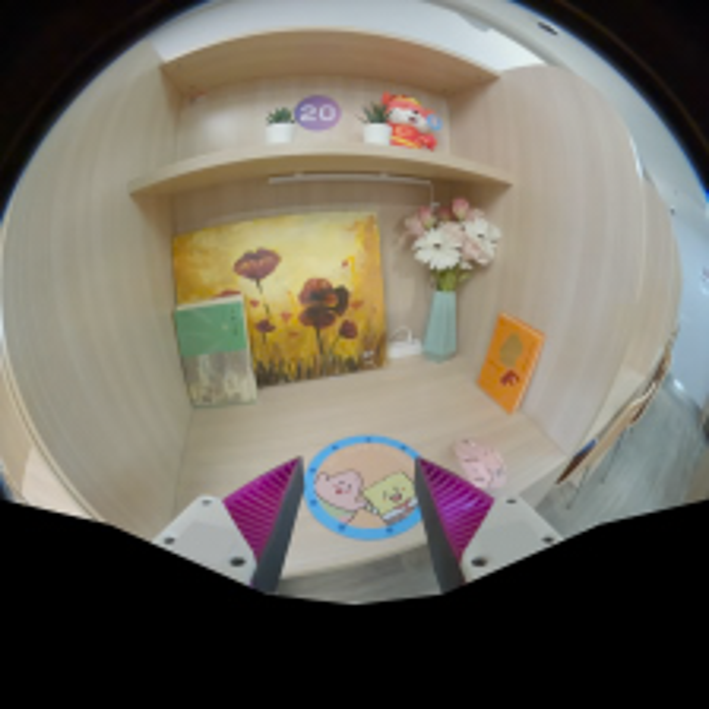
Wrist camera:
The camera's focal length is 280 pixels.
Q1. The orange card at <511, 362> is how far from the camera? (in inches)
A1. 20.9

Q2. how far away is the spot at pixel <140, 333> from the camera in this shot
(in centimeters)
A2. 36.2

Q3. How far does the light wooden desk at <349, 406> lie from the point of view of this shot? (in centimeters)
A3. 59.9

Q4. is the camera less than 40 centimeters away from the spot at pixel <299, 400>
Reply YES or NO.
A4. NO

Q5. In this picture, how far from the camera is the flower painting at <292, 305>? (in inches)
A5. 24.4

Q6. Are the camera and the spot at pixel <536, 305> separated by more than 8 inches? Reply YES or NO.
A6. YES

